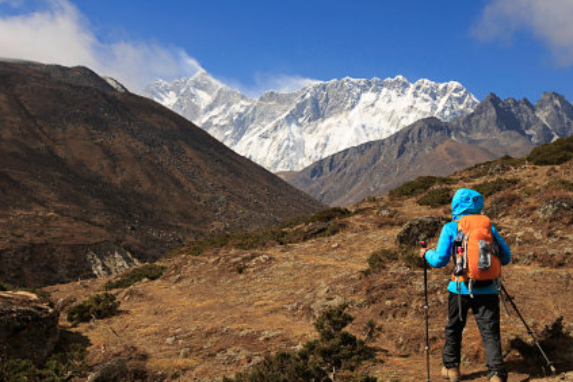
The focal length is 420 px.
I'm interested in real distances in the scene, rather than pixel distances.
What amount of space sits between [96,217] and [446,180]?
201 ft

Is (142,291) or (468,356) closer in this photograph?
(468,356)

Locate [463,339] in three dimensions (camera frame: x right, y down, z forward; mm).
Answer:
(3658, 3060, 8101)

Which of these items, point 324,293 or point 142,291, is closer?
point 324,293

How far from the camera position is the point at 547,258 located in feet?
40.9

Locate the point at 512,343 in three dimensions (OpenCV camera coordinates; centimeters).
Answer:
(414, 279, 710)

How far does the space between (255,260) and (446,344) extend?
48.7ft

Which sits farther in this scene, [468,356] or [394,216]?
[394,216]

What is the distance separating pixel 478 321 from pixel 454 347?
0.74 metres

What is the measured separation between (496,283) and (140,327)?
12063 millimetres

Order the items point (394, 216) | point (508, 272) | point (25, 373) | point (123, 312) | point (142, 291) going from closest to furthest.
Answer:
point (25, 373)
point (508, 272)
point (123, 312)
point (142, 291)
point (394, 216)

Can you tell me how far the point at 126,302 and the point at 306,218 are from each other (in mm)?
17207

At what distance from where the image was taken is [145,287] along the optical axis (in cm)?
2127

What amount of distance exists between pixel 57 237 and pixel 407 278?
5673 centimetres

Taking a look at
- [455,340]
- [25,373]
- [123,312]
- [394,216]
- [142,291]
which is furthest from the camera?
[394,216]

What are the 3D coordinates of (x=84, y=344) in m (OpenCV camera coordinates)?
(-5.92, 4.59, 12.82)

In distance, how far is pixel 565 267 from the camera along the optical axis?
1178cm

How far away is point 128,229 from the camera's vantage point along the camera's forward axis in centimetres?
7328

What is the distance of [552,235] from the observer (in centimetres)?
1448

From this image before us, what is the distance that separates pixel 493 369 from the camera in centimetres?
569

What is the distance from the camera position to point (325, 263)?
18.2 metres

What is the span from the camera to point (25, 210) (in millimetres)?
67547

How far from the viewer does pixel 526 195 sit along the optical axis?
793 inches
